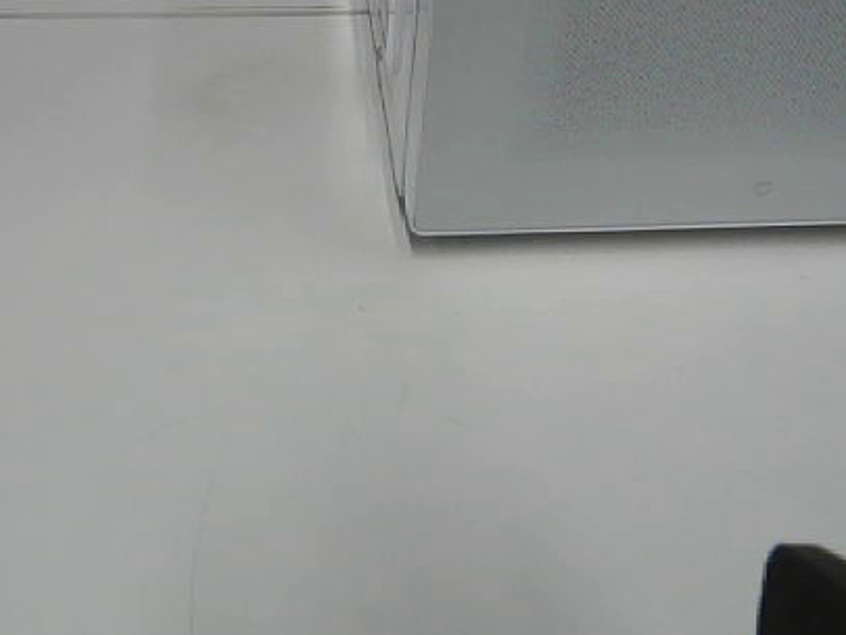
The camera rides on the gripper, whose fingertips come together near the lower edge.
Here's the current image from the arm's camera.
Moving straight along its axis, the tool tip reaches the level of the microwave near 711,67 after 38.2 centimetres.
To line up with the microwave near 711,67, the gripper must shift right.
